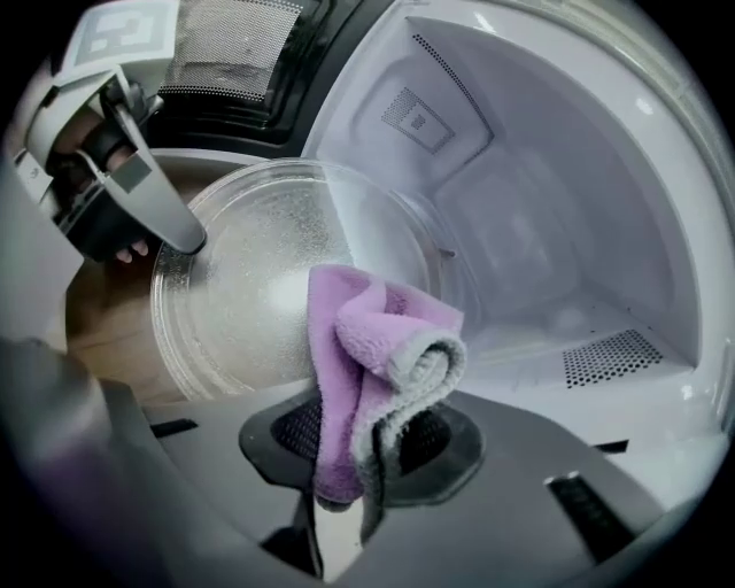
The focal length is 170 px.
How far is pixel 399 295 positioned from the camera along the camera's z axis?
0.104 metres

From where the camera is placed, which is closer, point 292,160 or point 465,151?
point 292,160

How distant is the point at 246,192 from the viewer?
0.126 meters

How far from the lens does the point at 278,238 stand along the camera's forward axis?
0.141 meters

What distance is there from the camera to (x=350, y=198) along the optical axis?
180mm

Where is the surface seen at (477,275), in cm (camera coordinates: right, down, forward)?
(20.8, -3.3, 30.0)

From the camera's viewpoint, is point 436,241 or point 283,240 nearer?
point 283,240

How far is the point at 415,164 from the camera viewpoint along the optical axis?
260 millimetres

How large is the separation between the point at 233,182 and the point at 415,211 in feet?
0.803

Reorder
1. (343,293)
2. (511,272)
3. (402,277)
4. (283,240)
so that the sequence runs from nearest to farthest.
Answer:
(343,293), (283,240), (402,277), (511,272)

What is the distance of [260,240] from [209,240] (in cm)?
4.5

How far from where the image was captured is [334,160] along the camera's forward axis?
0.620 ft

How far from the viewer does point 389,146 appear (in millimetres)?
215

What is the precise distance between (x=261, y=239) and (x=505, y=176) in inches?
14.72

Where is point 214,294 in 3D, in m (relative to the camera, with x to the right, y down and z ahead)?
(-0.123, 0.002, 0.113)

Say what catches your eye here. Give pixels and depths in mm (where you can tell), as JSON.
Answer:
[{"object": "plate", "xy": [248, 280], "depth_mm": 126}, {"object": "folded purple cloth", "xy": [370, 363]}]

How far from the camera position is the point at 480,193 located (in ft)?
0.871
